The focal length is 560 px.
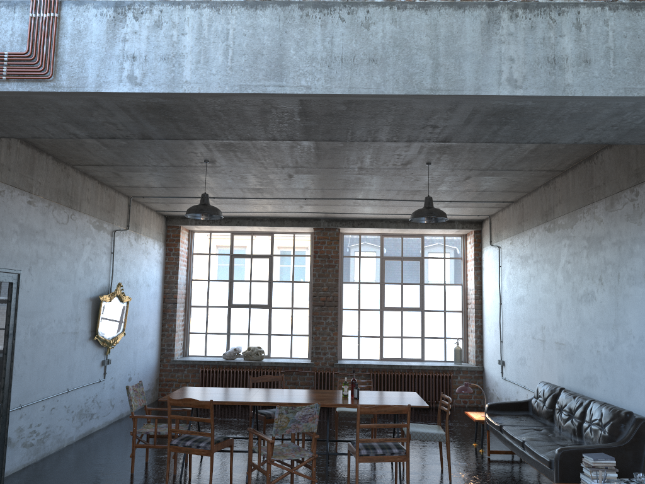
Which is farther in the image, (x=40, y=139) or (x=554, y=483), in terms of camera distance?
(x=40, y=139)

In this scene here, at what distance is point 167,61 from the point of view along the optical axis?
152 inches

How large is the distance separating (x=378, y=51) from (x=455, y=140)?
1305 mm

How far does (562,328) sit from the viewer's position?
759 centimetres

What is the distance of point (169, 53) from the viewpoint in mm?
3857

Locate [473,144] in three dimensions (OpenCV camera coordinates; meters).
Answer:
(1.75, -1.13, 6.49)

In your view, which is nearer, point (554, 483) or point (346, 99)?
point (346, 99)

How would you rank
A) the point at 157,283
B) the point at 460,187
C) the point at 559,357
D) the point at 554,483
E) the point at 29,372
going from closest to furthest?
the point at 554,483 → the point at 29,372 → the point at 559,357 → the point at 460,187 → the point at 157,283

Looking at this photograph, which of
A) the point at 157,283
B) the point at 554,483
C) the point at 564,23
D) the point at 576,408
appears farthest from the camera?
the point at 157,283

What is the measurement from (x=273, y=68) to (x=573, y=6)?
6.88ft

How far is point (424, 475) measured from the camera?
22.1 feet

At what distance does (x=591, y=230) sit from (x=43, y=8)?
613cm

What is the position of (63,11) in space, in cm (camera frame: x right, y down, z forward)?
(-182, -162, 391)

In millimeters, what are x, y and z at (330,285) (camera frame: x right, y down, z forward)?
(169, 938, 11970)

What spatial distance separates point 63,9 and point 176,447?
4409mm

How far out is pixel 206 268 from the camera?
42.2ft

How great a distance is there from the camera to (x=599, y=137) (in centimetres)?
463

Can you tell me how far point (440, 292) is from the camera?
41.6 ft

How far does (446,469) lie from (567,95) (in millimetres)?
5013

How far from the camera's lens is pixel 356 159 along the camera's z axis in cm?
721

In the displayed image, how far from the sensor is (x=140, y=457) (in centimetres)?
727

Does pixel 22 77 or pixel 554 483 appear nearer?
pixel 22 77

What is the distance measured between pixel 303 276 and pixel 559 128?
348 inches
